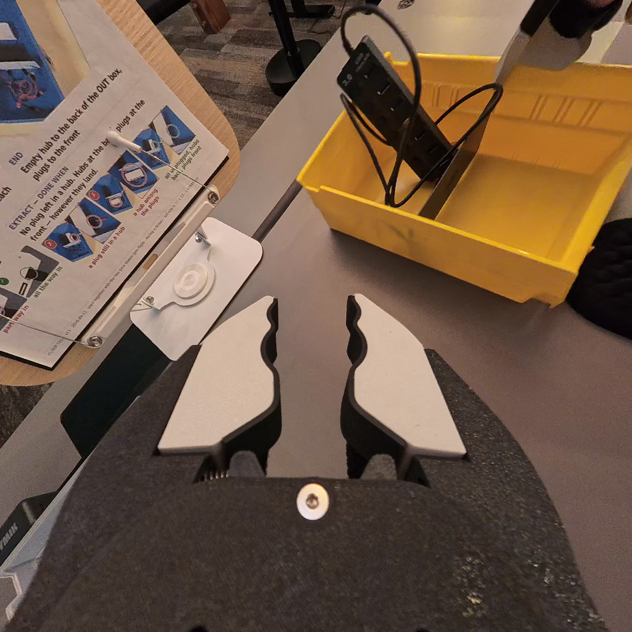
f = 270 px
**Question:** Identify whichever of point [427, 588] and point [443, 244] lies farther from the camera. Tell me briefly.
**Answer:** I think point [443, 244].

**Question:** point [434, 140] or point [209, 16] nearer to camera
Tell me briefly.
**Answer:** Closer: point [434, 140]

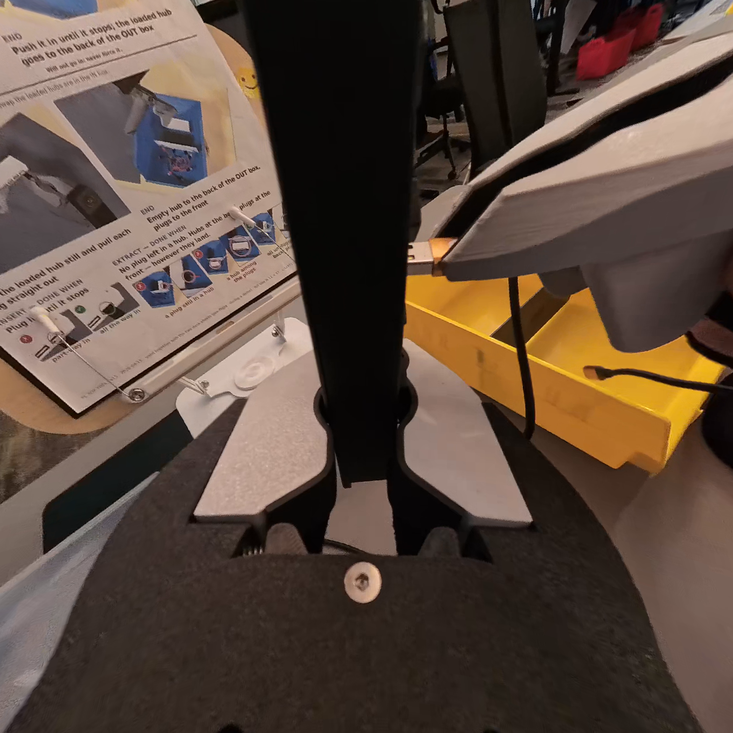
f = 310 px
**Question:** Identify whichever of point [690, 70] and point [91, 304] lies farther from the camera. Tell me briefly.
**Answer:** I think point [91, 304].

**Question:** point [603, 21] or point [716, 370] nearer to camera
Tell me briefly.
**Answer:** Closer: point [716, 370]

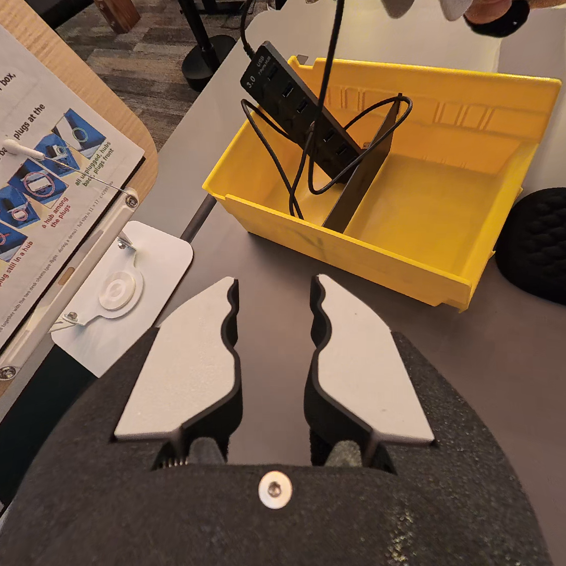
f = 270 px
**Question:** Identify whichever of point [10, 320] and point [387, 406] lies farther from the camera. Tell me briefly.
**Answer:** I think point [10, 320].

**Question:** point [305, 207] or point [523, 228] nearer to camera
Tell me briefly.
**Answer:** Closer: point [523, 228]

